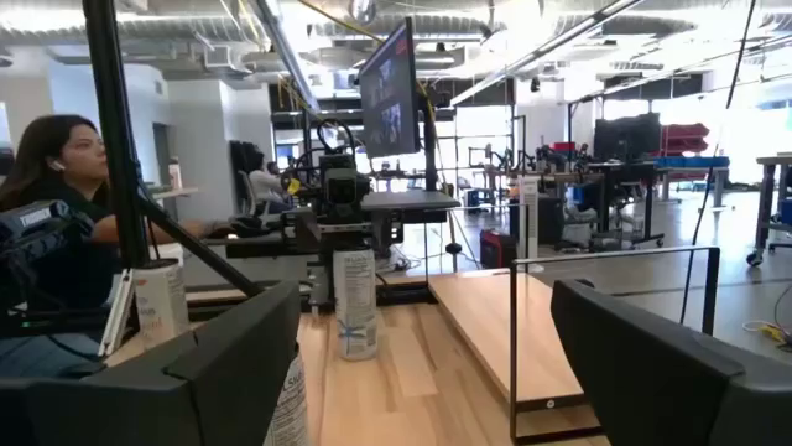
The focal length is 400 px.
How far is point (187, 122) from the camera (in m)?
5.045
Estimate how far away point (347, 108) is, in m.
5.022
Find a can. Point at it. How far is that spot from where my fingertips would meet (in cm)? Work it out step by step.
Where the fingertips would meet: pixel (431, 293), depth ≈ 10.9 cm
Can: pixel (353, 262), depth ≈ 54.4 cm
Forward = object depth - fingertip depth = 54.4 - 10.9 = 43.5 cm
Right of the fingertips ≈ -6.4 cm
Down from the fingertips ≈ 3.2 cm
Straight-line distance = √(forward² + right² + down²) = √(43.5² + (-6.4)² + 3.2²) = 44.1 cm
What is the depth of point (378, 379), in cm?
51.2
